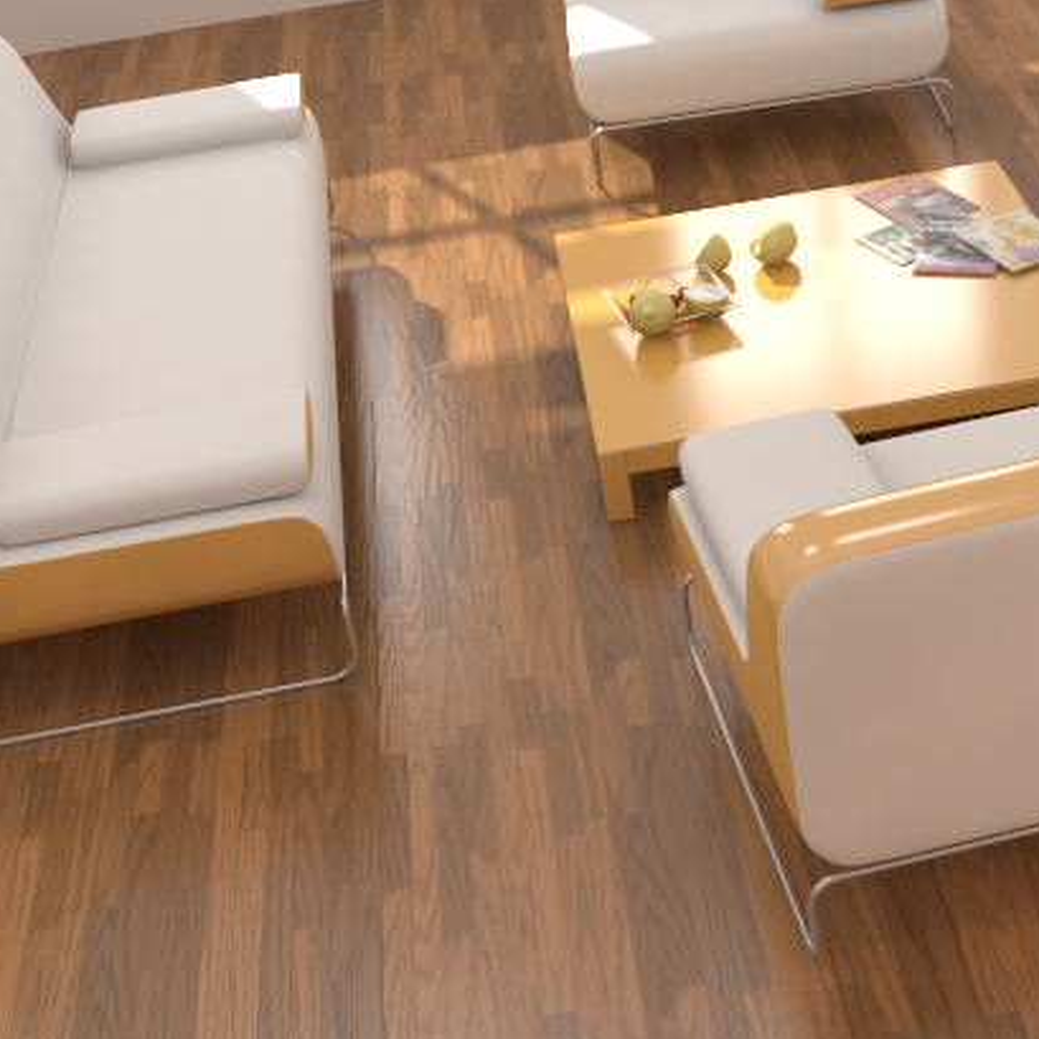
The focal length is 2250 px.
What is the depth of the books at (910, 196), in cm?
488.1
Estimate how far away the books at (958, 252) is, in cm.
464.7
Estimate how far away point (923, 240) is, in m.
4.730
